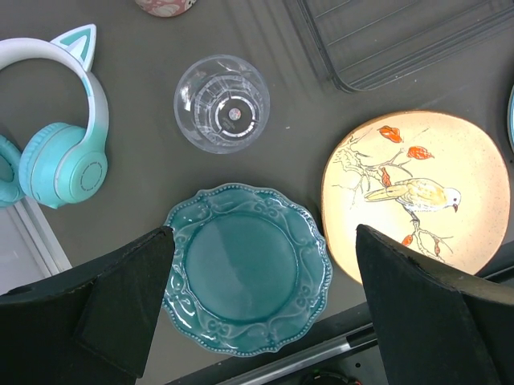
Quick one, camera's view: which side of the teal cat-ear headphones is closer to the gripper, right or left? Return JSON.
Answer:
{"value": "right"}
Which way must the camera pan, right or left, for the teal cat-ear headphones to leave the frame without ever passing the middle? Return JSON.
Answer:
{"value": "right"}
